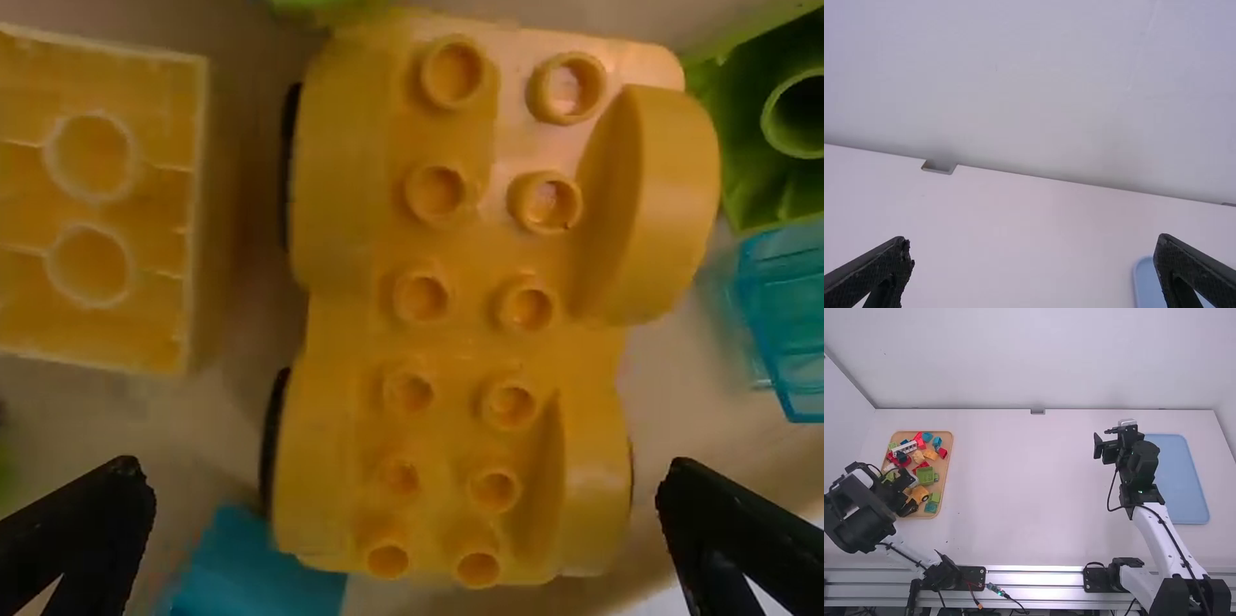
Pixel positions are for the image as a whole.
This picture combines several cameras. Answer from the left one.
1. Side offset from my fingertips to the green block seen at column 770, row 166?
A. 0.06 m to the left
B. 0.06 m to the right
B. 0.06 m to the right
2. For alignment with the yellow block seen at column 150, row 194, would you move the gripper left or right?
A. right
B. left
B. left
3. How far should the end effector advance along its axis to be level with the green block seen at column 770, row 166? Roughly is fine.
0.02 m
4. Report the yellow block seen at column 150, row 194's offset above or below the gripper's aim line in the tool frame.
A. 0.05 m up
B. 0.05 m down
A. 0.05 m up
